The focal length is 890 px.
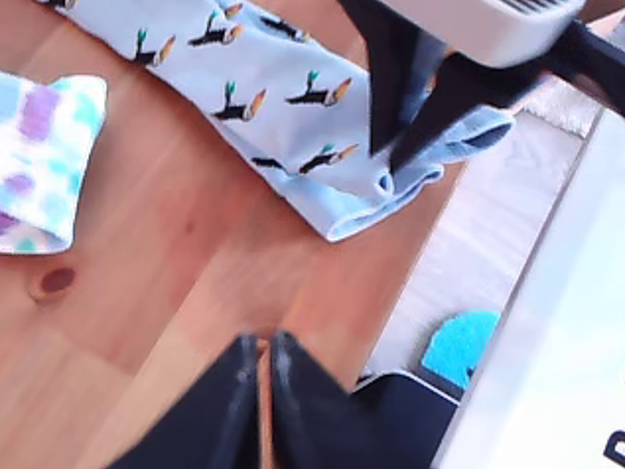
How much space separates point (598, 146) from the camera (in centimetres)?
48.1

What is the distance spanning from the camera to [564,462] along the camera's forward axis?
0.396 metres

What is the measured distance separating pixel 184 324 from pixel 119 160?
91 mm

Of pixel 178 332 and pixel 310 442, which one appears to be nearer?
pixel 310 442

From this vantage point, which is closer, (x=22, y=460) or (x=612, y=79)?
(x=612, y=79)

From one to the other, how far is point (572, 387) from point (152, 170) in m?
0.218

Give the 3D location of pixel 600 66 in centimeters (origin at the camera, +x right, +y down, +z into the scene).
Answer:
(9.3, -5.5, 29.5)

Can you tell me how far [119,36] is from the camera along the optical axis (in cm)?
45.3

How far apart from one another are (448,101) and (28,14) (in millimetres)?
253

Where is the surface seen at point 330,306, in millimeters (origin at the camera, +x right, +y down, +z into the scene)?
(8, 34, 426)

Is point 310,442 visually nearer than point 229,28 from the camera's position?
Yes

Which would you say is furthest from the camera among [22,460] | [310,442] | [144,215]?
[144,215]

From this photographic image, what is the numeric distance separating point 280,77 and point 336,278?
102 mm

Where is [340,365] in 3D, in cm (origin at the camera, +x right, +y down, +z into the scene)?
(1.2, 6.0, 41.5)

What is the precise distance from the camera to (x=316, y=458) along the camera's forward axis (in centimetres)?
9.5

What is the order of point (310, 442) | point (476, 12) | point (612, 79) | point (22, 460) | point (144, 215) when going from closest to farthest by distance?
point (310, 442) → point (476, 12) → point (612, 79) → point (22, 460) → point (144, 215)

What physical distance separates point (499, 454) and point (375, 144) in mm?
142

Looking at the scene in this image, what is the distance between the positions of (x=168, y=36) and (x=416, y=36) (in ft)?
0.539

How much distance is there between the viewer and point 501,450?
15.59 inches

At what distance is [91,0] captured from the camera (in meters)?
0.451

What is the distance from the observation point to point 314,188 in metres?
0.427

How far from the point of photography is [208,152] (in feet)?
1.471

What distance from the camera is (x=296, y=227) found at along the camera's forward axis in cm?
44.0
